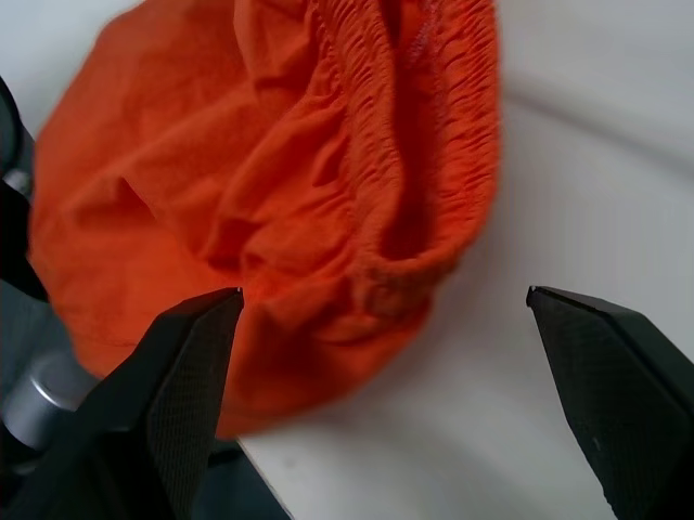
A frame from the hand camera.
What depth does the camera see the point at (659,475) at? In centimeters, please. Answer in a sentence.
The point at (659,475) is at a depth of 6.2 cm.
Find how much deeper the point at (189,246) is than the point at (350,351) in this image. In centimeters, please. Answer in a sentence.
Taking the point at (350,351) as the reference, the point at (189,246) is farther away by 3.0 cm.
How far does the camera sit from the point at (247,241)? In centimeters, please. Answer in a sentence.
The camera's distance to the point at (247,241) comes out to 12.9 cm.
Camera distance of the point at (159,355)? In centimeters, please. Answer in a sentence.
Looking through the camera, the point at (159,355) is about 6.7 cm away.
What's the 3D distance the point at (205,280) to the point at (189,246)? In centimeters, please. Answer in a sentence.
From the point at (205,280) to the point at (189,246) it is 1.3 cm.
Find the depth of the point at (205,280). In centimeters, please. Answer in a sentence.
The range from the camera to the point at (205,280) is 13.2 cm.
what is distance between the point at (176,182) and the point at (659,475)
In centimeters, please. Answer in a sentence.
Going straight from the point at (176,182) to the point at (659,475) covers 13.7 cm.
